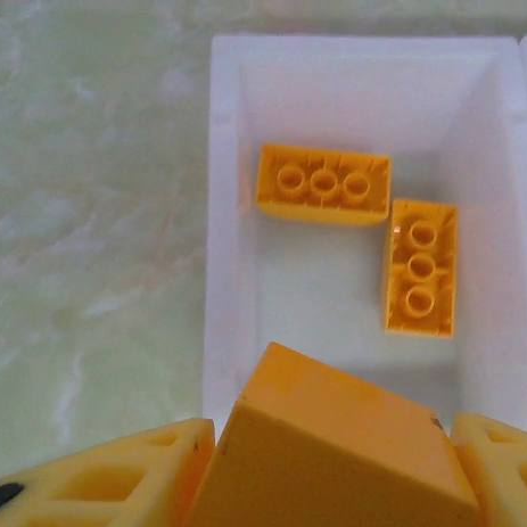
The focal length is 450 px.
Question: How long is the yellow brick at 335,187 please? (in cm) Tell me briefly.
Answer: The true length of the yellow brick at 335,187, not its pixel size, is 6 centimetres.

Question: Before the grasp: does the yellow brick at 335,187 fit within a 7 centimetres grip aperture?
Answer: Yes.

